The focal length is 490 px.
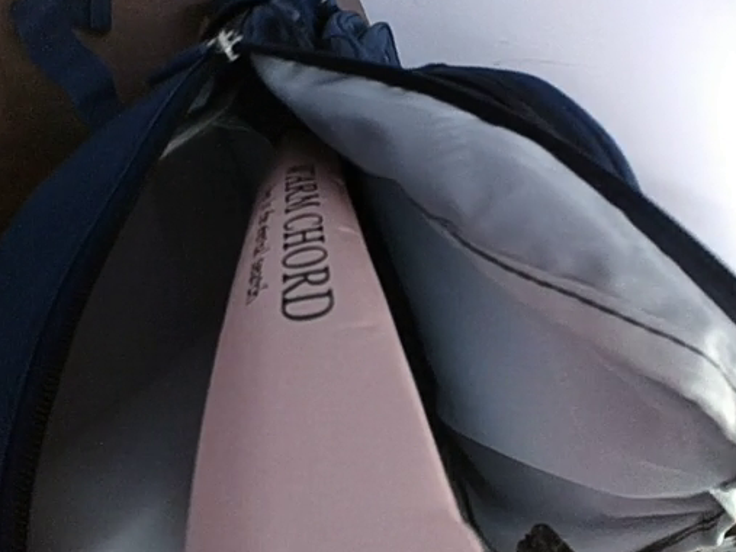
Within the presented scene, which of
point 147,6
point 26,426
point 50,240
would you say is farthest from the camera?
point 147,6

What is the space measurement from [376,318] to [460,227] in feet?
0.130

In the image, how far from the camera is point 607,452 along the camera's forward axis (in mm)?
123

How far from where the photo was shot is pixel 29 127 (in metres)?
0.178

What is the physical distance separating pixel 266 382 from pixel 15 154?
182 millimetres

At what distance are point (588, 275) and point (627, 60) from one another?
610mm

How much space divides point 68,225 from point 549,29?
64.2 cm

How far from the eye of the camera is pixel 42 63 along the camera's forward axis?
167 mm

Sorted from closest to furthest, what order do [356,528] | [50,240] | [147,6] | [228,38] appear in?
[356,528] → [50,240] → [228,38] → [147,6]

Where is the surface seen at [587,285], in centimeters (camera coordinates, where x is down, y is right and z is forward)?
(0.2, 4.3, 8.9)

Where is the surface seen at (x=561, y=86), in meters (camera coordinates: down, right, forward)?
(-0.257, 0.255, 0.587)

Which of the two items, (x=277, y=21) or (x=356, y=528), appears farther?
(x=277, y=21)

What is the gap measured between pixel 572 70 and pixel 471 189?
23.13 inches

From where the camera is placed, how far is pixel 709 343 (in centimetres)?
7.6

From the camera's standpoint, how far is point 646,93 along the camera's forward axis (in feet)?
1.781

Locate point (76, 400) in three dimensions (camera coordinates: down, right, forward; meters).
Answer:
(0.044, -0.107, 0.153)

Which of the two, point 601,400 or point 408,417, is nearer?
point 408,417

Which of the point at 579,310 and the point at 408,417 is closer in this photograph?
the point at 408,417

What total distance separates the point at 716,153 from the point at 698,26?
173 mm

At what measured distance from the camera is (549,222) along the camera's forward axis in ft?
0.316

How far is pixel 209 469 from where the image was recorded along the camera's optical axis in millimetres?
61

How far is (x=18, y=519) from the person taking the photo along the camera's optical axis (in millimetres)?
70

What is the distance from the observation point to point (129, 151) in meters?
0.118
